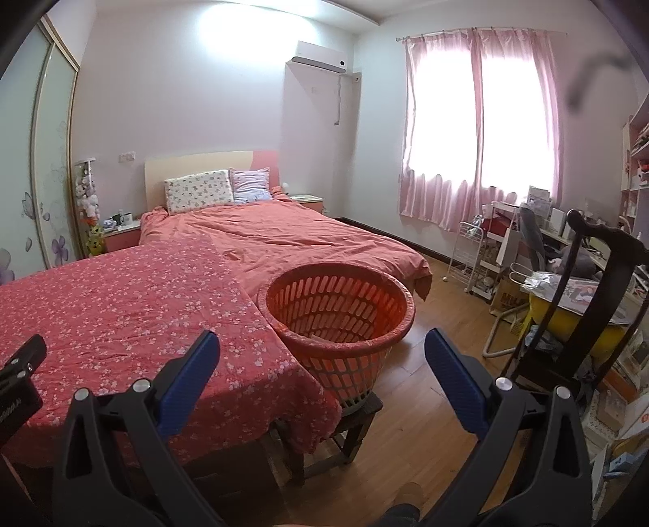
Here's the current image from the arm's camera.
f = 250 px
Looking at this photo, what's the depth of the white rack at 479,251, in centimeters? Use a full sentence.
From the lens, the white rack at 479,251 is about 179 centimetres away.
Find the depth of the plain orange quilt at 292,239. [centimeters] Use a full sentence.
In this image, the depth of the plain orange quilt at 292,239 is roughly 144 centimetres.
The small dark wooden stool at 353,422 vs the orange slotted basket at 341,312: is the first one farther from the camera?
no
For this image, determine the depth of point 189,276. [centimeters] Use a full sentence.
Point 189,276 is at a depth of 45 centimetres.
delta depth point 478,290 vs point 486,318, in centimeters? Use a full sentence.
The camera's distance to point 478,290 is greater than its distance to point 486,318 by 26 centimetres.
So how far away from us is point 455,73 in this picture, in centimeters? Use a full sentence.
From the lens, point 455,73 is about 171 centimetres away.
